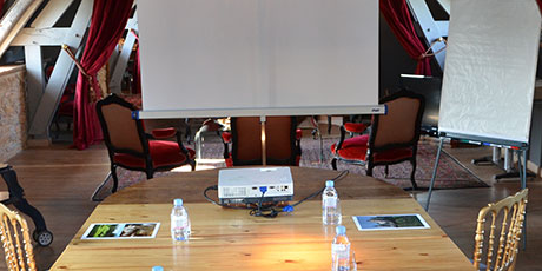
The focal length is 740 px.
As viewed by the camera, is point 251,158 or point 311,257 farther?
point 251,158

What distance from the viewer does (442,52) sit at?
8.43m

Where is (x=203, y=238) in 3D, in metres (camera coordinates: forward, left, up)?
(2.86, 0.26, -0.40)

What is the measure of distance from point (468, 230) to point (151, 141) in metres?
2.76

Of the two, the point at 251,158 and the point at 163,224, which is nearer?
the point at 163,224

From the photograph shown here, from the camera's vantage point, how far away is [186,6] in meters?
4.04

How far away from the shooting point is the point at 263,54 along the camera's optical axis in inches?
162

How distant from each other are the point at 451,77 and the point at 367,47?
1320 mm

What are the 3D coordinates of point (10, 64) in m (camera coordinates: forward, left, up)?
(8.68, 3.01, 0.82)

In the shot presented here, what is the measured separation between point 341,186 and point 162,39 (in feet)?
4.33

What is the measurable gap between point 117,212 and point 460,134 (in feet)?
9.14

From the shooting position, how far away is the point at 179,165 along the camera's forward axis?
6.07m

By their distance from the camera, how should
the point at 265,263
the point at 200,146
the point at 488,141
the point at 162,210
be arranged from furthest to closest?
the point at 200,146 → the point at 488,141 → the point at 162,210 → the point at 265,263

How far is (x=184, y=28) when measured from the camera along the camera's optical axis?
13.4 feet

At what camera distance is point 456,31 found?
515 cm

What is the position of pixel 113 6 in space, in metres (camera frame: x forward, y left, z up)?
(8.02, 1.68, 1.38)

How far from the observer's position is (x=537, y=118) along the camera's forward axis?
6915 mm

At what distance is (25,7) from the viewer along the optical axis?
300 inches

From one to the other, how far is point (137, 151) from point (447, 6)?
4431 millimetres

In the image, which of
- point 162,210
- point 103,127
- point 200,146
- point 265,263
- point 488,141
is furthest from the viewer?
point 200,146

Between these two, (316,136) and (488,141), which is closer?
(488,141)

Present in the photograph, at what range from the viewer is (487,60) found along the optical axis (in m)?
4.99

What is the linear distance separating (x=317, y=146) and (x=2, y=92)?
340 cm
